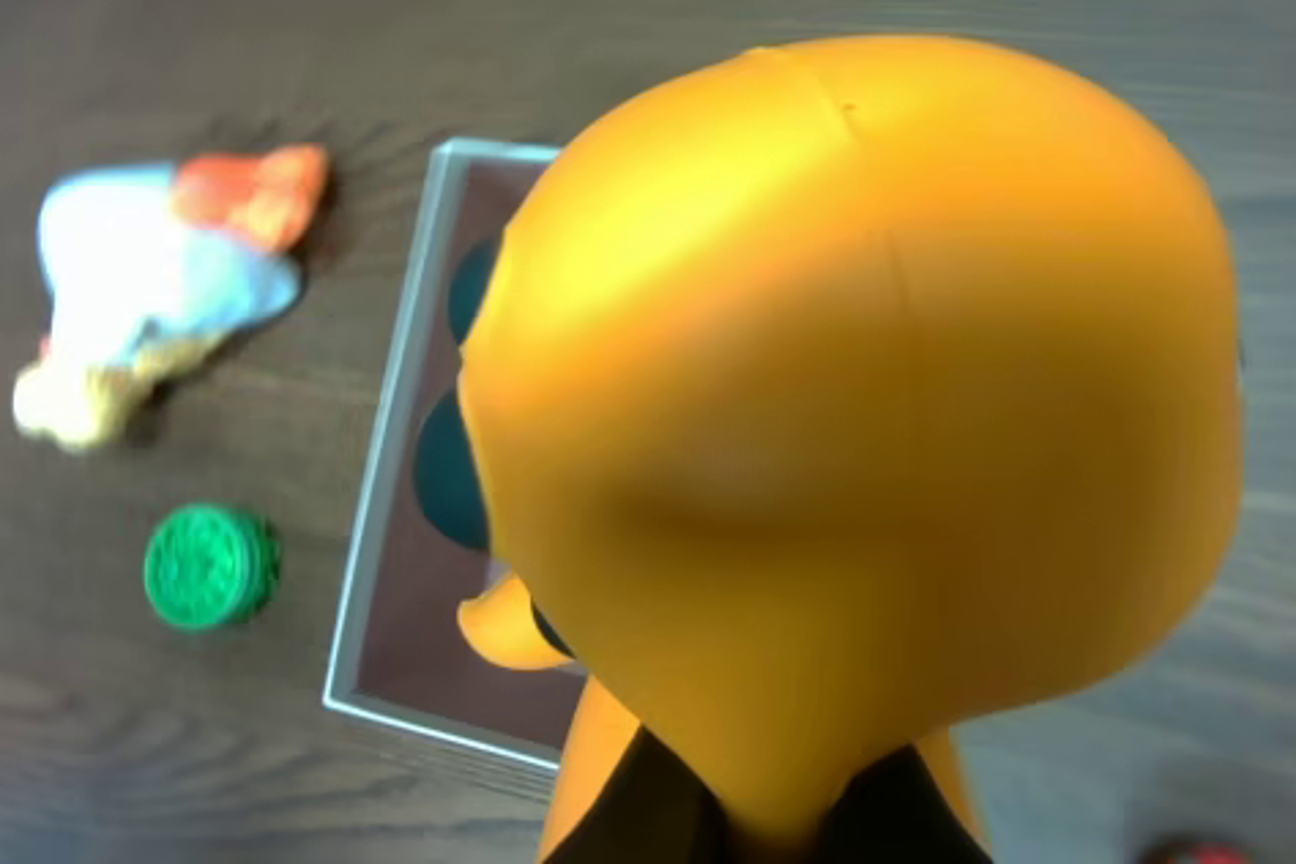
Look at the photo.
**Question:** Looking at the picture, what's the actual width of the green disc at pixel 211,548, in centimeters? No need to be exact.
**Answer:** 5 cm.

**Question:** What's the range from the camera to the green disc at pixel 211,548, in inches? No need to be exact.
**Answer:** 15 in.

